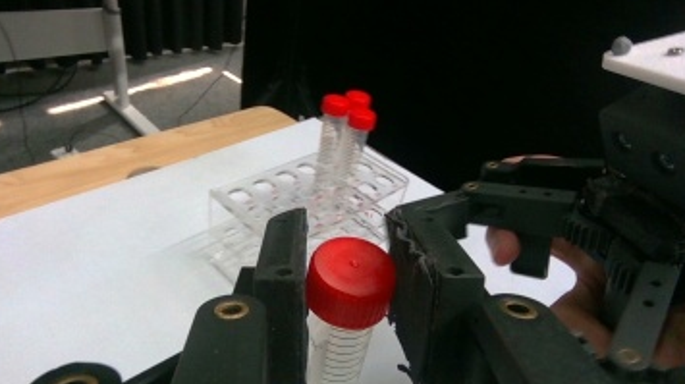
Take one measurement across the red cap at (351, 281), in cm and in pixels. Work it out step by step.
Real span: about 2.1 cm
Opposite edges: (351, 238), (351, 329)
Apparent span = 329 - 238 = 91 px
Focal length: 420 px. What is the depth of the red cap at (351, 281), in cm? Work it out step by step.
Depth = focal length * real span / apparent span = 420 * 2.1 / 91 = 9.7 cm
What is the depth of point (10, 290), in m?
0.301
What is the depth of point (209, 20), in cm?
233.9
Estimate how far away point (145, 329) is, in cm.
29.6
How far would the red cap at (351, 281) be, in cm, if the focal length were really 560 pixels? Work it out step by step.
Depth = focal length * real span / apparent span = 560 * 2.1 / 91 = 12.9 cm
